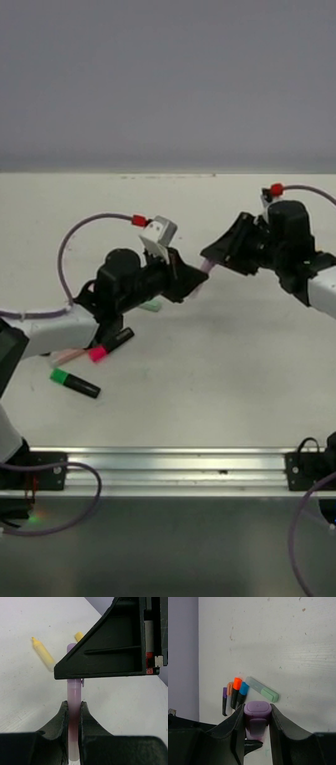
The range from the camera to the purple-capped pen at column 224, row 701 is 491 mm.
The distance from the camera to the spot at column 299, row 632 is 272 mm.
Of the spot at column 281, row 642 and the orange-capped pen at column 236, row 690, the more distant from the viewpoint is the orange-capped pen at column 236, row 690.
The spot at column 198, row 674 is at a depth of 745 mm.
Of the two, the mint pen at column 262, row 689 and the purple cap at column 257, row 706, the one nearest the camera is the purple cap.
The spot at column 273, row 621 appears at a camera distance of 321 mm.
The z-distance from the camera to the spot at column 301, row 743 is 38 mm.
